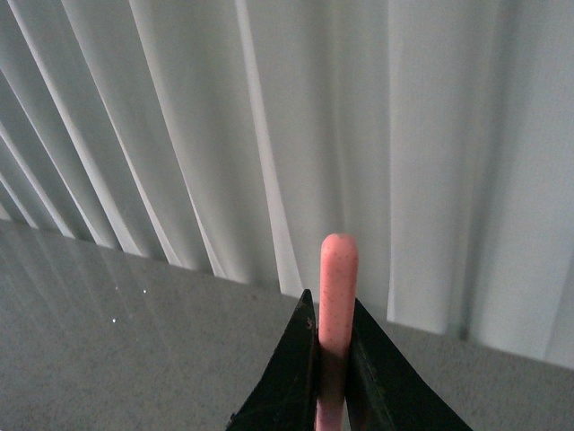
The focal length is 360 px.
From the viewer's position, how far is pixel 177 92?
46.8 cm

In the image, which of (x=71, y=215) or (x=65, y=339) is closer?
(x=65, y=339)

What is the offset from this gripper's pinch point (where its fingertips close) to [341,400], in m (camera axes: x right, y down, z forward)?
(0.005, 0.019, -0.018)

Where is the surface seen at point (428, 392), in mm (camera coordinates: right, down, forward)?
(25, 31, 63)

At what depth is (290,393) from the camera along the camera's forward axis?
6.3 centimetres

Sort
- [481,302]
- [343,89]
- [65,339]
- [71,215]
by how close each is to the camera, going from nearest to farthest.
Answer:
[343,89] < [481,302] < [65,339] < [71,215]

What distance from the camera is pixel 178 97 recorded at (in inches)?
18.58

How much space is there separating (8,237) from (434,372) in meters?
1.204

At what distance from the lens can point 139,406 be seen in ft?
1.593

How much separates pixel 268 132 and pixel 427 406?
40.8cm

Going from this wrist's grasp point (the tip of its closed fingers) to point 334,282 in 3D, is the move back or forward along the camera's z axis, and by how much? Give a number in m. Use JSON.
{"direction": "back", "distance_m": 0.025}

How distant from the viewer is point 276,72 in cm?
39.9

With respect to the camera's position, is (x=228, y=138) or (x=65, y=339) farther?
(x=65, y=339)

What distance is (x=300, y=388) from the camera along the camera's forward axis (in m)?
0.064

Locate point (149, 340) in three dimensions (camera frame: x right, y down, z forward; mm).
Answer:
(-230, 200, 591)

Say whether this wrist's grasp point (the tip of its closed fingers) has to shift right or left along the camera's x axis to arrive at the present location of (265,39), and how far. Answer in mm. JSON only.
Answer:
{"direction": "left", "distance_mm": 32}

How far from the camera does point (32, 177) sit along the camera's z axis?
81.5 cm

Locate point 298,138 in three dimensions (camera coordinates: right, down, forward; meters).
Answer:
(0.013, -0.101, 0.445)

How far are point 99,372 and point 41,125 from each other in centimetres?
47.0

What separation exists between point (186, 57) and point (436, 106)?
304mm

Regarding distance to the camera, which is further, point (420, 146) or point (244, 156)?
point (244, 156)

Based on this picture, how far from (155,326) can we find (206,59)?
0.443 meters

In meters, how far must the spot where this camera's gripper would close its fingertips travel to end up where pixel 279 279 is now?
0.533

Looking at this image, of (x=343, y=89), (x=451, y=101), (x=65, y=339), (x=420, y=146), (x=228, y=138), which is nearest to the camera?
(x=451, y=101)

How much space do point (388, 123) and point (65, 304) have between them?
2.323 feet

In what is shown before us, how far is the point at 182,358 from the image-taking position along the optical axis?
1.793 feet

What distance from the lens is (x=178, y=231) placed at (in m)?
0.682
